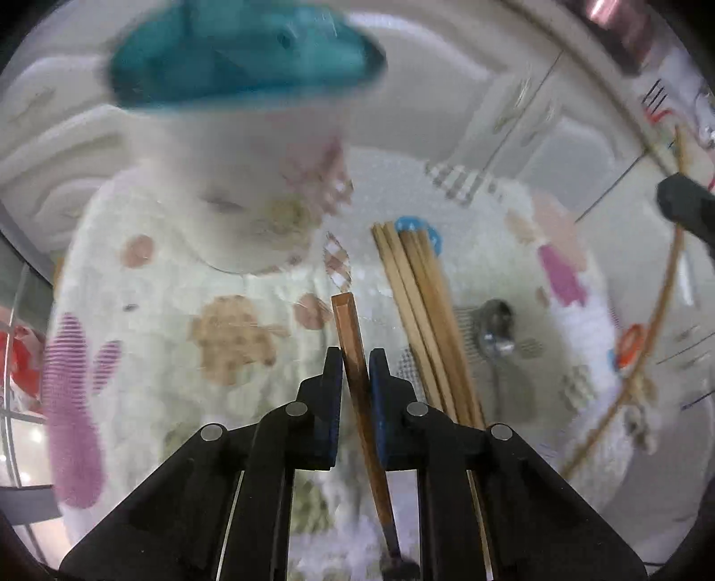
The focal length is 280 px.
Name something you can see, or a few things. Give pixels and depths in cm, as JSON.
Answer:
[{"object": "dark reddish-brown wooden chopstick", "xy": [351, 330], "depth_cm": 11.5}, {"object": "metal spoon", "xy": [496, 330], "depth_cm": 17.1}]

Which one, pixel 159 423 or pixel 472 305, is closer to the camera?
pixel 159 423

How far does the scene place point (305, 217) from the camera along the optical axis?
130 mm

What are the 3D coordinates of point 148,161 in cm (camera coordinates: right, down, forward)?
(-7.4, -4.7, 7.1)

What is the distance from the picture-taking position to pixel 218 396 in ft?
0.389

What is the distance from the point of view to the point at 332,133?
0.085 metres

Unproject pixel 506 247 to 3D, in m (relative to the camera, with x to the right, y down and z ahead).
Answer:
(0.140, -0.041, 0.223)

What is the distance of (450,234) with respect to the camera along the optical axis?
20.8cm

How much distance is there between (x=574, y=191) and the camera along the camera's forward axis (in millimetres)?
452

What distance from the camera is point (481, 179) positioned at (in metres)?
0.259

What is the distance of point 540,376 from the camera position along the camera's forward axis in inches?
6.64

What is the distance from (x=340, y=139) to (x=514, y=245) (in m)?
0.208

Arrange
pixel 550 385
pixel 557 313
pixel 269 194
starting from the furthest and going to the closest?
pixel 557 313, pixel 550 385, pixel 269 194

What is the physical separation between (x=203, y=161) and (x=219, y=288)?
0.289 ft

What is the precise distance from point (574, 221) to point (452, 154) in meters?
0.215

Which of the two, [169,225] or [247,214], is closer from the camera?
[247,214]

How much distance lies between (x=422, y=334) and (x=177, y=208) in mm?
148

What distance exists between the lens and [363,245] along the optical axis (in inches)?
7.15
